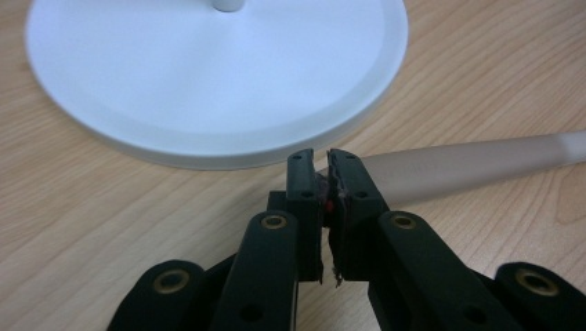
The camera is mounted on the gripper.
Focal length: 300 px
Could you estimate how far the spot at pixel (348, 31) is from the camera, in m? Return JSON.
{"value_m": 0.166}
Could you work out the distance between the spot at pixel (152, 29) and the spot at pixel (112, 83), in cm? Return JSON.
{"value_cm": 4.0}
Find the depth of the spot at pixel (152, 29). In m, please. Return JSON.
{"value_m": 0.158}
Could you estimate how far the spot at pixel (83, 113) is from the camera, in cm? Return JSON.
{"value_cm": 13.0}
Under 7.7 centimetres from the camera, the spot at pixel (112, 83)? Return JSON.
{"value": false}
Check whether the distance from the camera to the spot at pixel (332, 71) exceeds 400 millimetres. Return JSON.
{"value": false}
